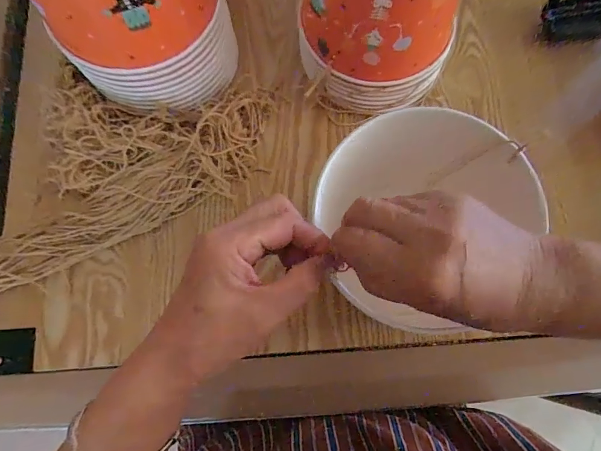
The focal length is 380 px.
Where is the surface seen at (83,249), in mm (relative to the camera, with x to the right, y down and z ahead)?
(-212, 25, 396)

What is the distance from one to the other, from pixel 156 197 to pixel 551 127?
0.435 meters

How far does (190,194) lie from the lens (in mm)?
403

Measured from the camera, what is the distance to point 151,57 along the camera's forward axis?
354 millimetres

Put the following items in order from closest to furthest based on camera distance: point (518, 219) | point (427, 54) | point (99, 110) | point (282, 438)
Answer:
point (518, 219)
point (282, 438)
point (427, 54)
point (99, 110)

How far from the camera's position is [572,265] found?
196mm

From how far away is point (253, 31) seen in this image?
0.469 metres

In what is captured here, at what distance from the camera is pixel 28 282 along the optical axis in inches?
15.44

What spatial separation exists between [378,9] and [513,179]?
17.2 cm

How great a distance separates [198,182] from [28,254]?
0.173 metres

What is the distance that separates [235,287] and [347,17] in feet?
0.834

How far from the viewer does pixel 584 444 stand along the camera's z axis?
922mm

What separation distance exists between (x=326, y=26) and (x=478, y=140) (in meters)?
0.175

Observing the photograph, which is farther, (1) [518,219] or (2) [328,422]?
(2) [328,422]

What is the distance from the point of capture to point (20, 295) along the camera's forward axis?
1.309ft

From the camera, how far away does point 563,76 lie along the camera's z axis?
436 millimetres

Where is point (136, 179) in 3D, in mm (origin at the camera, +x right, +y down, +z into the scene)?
(-157, -43, 389)

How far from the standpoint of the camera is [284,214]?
242 millimetres

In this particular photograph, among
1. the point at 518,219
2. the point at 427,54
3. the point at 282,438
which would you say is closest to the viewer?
the point at 518,219

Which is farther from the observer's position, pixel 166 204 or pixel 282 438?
pixel 166 204

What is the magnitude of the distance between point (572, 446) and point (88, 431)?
4.000 ft

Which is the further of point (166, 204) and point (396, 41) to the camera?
point (166, 204)

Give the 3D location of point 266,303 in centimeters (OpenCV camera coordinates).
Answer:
(-1.9, 4.4, 21.6)
